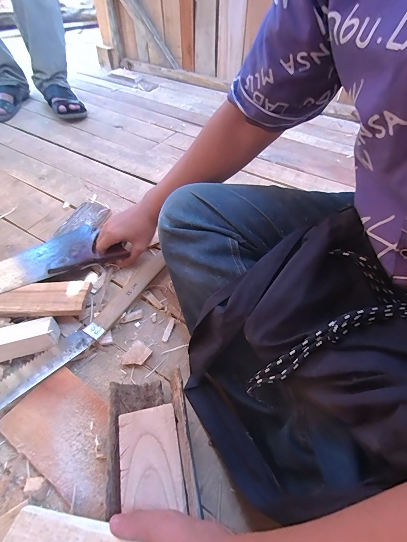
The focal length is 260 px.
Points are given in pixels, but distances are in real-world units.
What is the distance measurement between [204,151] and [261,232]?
0.165 meters

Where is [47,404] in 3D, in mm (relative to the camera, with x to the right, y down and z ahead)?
(-200, 171, 340)

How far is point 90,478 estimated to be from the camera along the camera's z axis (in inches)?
11.80

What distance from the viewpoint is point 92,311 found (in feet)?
1.439

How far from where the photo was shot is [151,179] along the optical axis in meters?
0.721

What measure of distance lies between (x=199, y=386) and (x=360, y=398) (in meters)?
0.220

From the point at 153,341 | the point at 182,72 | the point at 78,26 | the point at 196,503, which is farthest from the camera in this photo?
the point at 78,26

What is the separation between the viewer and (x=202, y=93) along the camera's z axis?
1126 millimetres

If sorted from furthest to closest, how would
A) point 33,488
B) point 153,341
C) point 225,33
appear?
point 225,33, point 153,341, point 33,488

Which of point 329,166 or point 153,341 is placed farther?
point 329,166

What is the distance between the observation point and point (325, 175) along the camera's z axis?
76.0 centimetres

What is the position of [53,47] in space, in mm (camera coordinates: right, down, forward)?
(-497, -743, 870)

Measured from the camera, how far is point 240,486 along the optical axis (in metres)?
0.307

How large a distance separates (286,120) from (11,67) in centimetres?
116.4

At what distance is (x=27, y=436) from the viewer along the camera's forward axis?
31.8cm

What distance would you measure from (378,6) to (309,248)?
19.3 centimetres

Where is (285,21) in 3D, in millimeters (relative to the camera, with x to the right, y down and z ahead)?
(76, -230, 242)

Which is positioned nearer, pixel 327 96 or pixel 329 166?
pixel 327 96

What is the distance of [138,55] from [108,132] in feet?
2.421

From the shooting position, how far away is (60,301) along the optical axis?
1.359ft

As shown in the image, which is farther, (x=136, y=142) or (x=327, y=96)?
(x=136, y=142)

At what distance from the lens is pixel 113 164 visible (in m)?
0.762

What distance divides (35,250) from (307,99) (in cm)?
50.8
